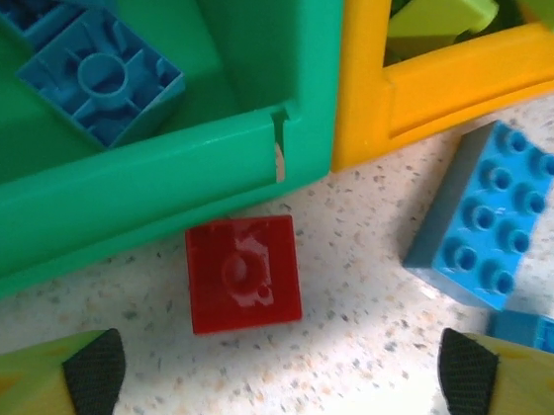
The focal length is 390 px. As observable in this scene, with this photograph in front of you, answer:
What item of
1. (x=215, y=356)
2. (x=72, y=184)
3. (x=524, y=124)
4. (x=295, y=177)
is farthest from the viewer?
(x=524, y=124)

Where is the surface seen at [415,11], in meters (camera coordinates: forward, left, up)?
(0.117, -0.042, 0.060)

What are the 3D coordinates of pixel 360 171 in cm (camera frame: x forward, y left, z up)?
(14.9, -3.2, 1.4)

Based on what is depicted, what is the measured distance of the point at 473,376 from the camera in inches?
3.09

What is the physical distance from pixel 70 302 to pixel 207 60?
0.307ft

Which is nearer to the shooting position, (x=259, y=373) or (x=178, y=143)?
(x=178, y=143)

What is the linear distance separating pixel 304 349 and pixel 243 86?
9.2 cm

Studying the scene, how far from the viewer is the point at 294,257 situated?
115 mm

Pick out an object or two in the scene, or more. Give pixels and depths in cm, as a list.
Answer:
- green bin [157,207]: 9.6 cm
- blue studded brick [484,216]: 13.6 cm
- counter [355,310]: 14.1 cm

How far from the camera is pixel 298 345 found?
13.5 cm

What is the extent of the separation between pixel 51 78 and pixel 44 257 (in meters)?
0.057

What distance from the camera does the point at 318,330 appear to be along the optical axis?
0.137 meters

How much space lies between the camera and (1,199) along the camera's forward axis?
8.0 cm

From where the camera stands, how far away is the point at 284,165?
0.103 m

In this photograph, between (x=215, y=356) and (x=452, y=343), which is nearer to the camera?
(x=452, y=343)

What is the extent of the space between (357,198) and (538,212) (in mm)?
64

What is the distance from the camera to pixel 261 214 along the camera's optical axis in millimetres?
138

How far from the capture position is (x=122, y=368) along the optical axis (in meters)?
0.093
